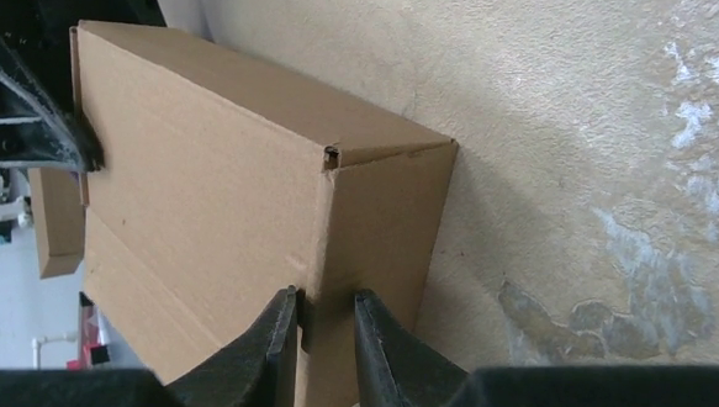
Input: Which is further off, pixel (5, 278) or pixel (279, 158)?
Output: Pixel (5, 278)
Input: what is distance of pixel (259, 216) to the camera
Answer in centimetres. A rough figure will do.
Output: 15 centimetres
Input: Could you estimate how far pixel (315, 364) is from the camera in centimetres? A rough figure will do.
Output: 15 centimetres
